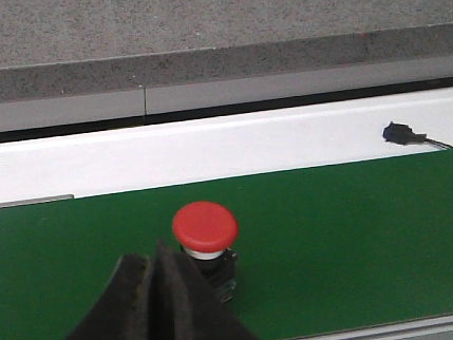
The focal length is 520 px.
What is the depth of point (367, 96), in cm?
63.2
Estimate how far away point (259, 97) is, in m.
0.61
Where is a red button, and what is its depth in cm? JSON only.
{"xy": [205, 226], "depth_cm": 31.7}
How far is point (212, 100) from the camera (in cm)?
60.5
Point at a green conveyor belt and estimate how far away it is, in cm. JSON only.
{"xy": [353, 245], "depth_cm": 38.0}
